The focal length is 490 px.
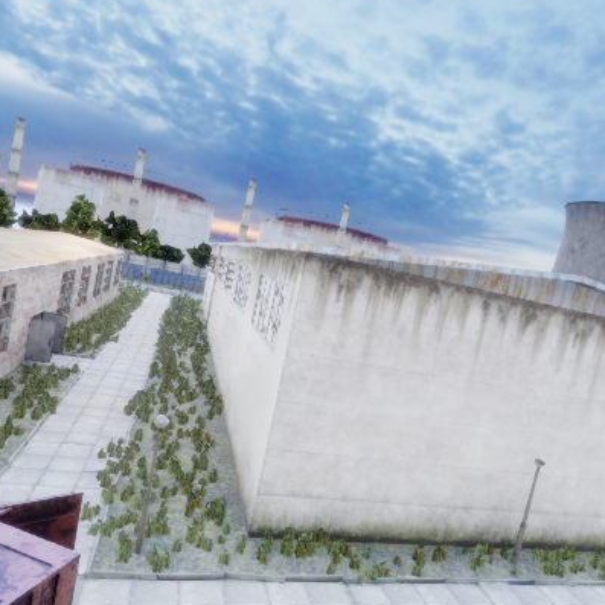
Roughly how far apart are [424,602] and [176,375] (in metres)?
18.6

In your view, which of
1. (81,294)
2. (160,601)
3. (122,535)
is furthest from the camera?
(81,294)

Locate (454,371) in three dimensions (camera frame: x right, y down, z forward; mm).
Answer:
(4524, 2065, 14118)

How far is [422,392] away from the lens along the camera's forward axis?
13964mm

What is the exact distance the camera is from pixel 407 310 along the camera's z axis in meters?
13.6

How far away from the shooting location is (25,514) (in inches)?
304

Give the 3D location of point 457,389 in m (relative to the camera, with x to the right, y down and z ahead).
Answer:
(4.65, 2.63, 14.21)

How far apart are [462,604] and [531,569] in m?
3.72

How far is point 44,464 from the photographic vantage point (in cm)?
1531

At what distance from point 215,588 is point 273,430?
3.91 meters

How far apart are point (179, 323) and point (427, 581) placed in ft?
119

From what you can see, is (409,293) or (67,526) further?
(409,293)

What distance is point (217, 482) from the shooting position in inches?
637

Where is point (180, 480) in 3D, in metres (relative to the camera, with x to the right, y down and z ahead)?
(-3.84, 5.71, 15.49)

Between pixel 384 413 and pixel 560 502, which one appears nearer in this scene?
pixel 384 413

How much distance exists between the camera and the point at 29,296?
2440 cm

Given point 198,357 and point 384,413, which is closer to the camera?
point 384,413

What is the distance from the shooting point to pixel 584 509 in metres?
15.9

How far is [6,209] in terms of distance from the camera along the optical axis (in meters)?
80.9

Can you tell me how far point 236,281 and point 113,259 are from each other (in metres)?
27.9

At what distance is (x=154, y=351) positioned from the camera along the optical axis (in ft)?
107

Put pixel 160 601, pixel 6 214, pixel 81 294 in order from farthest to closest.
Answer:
1. pixel 6 214
2. pixel 81 294
3. pixel 160 601

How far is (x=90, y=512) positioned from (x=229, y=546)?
12.1 feet
